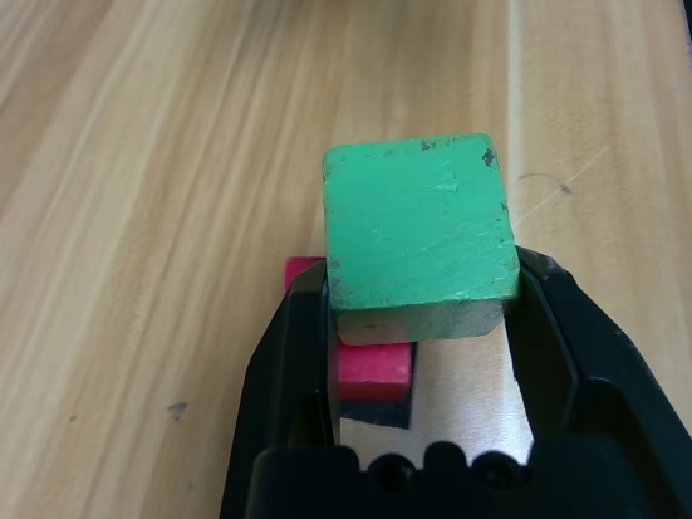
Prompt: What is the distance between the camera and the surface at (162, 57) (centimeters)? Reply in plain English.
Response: The surface at (162, 57) lies at roughly 24.6 cm from the camera.

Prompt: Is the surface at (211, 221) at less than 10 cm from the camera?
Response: no

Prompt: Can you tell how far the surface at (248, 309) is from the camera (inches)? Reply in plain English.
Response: The depth of the surface at (248, 309) is 7.7 in.

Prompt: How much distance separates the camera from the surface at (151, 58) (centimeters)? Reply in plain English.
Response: The camera sees the surface at (151, 58) at a depth of 24.6 cm.

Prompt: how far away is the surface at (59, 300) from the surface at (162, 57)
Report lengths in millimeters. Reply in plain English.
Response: As the crow flies, the surface at (162, 57) to the surface at (59, 300) is 130 mm.

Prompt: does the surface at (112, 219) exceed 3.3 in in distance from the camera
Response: yes

